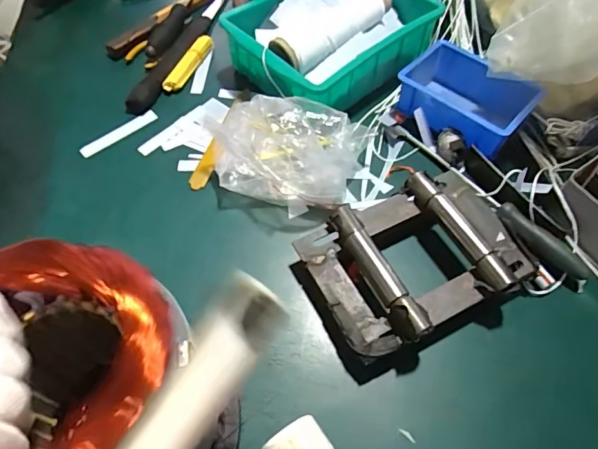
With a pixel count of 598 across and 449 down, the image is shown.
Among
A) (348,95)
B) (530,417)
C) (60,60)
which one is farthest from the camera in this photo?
(60,60)

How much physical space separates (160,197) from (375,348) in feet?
0.933

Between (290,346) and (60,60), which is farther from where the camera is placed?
(60,60)

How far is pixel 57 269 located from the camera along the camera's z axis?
0.834 feet

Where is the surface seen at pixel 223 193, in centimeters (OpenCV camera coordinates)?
(-8.3, -3.4, 48.4)

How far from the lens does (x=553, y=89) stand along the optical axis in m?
0.491

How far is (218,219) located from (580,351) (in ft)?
1.207

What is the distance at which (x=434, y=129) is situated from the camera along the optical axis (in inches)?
21.09

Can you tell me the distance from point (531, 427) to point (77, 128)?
0.572m

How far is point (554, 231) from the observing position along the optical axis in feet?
1.472

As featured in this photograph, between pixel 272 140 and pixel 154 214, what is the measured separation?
0.158m

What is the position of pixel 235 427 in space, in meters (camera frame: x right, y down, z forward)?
(-0.050, 0.161, 0.353)

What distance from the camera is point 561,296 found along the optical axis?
16.95 inches

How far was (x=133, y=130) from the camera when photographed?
0.547 meters

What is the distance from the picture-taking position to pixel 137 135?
0.535 metres

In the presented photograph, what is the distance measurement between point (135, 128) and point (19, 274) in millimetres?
332

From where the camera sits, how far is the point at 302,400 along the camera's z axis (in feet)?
1.265

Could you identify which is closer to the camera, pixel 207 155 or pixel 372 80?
pixel 207 155

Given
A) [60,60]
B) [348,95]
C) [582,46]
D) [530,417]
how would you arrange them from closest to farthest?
1. [530,417]
2. [582,46]
3. [348,95]
4. [60,60]

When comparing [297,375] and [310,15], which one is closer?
[297,375]

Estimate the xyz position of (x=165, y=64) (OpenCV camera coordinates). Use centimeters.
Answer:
(-17.8, -21.4, 59.4)

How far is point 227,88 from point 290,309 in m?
0.317

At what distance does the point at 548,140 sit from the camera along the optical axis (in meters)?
0.503
